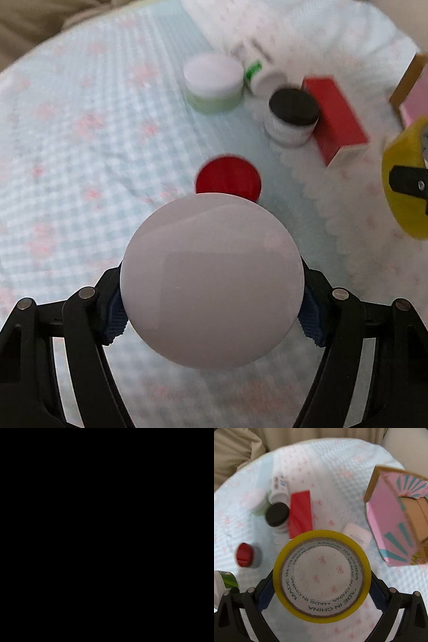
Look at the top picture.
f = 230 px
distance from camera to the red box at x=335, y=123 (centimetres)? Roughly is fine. Depth: 20 centimetres.
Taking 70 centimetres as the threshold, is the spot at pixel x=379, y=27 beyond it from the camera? no
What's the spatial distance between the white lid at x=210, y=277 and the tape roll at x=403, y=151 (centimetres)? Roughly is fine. Roughly 15 centimetres.
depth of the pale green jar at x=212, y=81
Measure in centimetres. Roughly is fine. Close to 22 centimetres.
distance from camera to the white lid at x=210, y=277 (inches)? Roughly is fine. I'd say 3 inches.
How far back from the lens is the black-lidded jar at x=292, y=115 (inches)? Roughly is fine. The black-lidded jar at x=292, y=115 sits about 8 inches away.
